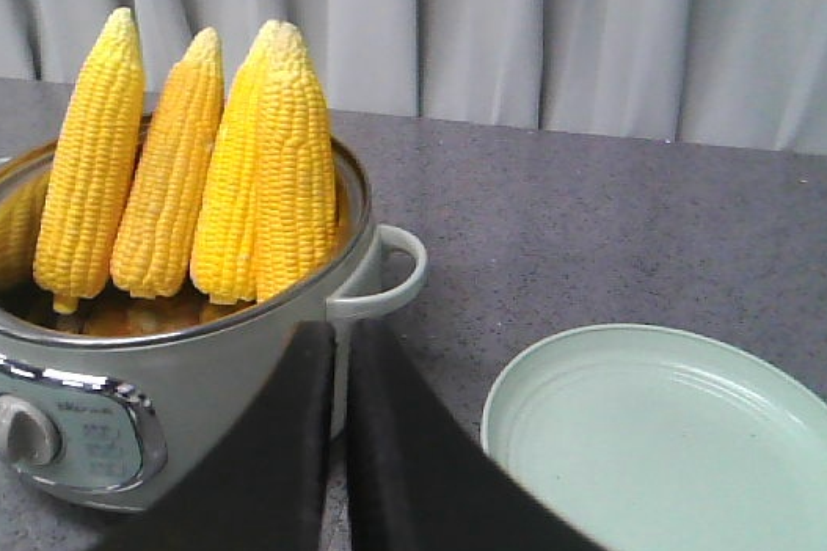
Ignoring the half of the frame that the pale green plate at (677, 448) is missing from, which half remains to look at, left or right?
Right
Is there more horizontal room between the pot at (101, 419) and the left edge of the photo than between it and the right edge?
No
For someone facing the lens head-on, which arm, left or right, could reach the pale green plate at (677, 448) without crossing their body?
Left
Would lifting the pot at (101, 419) straight up in the picture leave it on the left side of the image?
Yes
